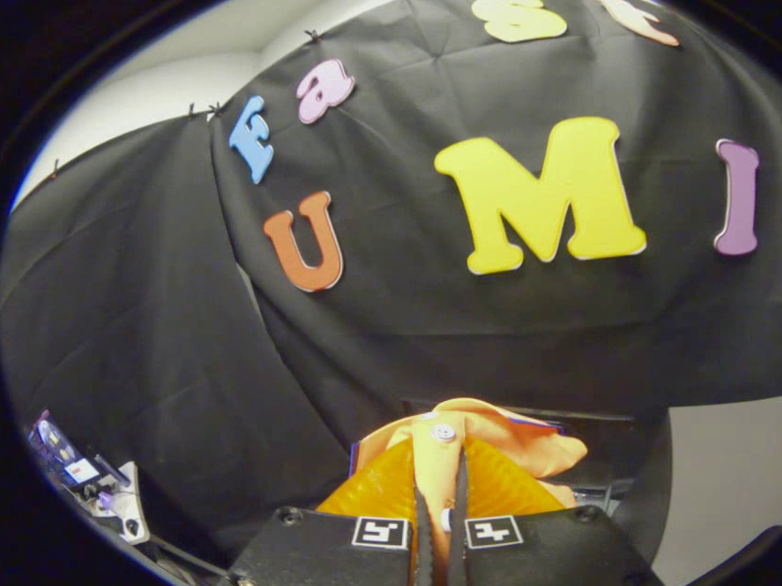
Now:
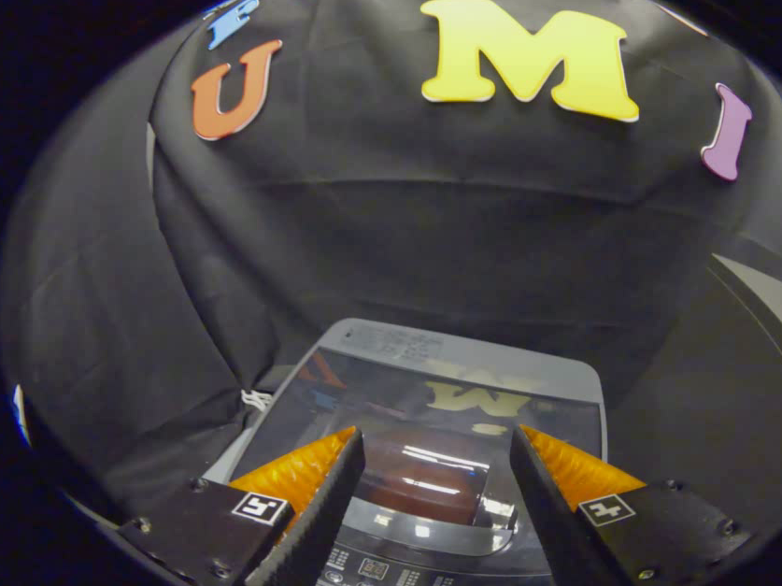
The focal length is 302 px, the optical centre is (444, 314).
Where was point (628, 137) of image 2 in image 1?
[641, 264]
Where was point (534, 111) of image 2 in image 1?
[558, 264]
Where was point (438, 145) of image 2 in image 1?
[493, 306]
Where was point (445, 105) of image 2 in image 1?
[488, 275]
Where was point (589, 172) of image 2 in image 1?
[614, 305]
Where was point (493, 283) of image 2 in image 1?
[556, 395]
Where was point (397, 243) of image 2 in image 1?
[480, 375]
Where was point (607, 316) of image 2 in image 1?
[652, 403]
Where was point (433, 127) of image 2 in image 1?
[484, 292]
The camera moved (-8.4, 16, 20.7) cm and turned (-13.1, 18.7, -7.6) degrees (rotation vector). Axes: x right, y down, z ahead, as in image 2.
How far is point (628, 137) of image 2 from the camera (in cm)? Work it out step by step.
In image 1: (641, 264)
Lens distortion: too large to triangulate
Depth by eye: about 35.7 cm
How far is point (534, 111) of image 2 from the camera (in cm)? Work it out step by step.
In image 1: (558, 264)
Lens distortion: too large to triangulate
Depth by eye: about 36.7 cm
